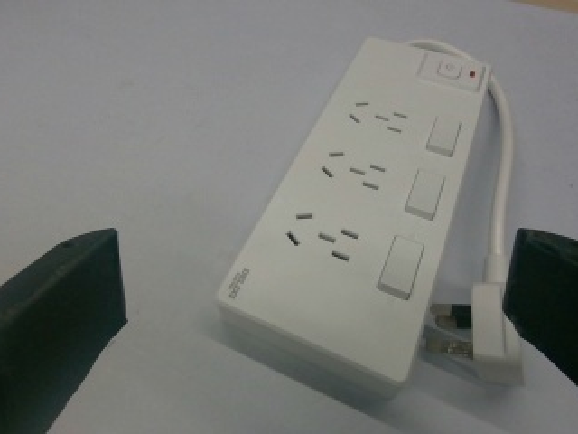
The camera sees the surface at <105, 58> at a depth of 30.6 centimetres.
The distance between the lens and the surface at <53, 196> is 23.0 centimetres.
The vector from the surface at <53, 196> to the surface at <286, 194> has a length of 14.4 centimetres.
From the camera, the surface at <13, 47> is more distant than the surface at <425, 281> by 14.2 centimetres.
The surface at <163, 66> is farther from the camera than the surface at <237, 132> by 4.1 centimetres.
